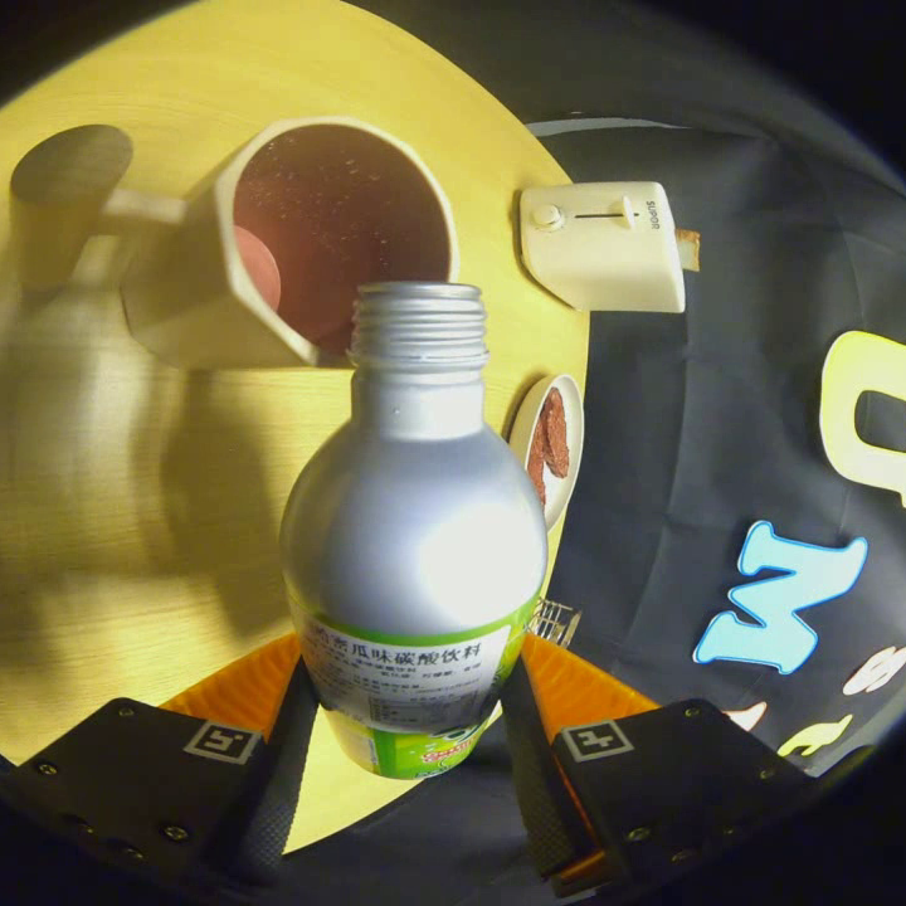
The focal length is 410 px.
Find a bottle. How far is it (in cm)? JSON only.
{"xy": [414, 520], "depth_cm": 7.5}
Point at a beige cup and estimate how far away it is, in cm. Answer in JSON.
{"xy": [313, 218], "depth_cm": 15.1}
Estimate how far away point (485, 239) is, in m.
0.340
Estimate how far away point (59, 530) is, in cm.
13.3
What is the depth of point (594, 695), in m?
0.089
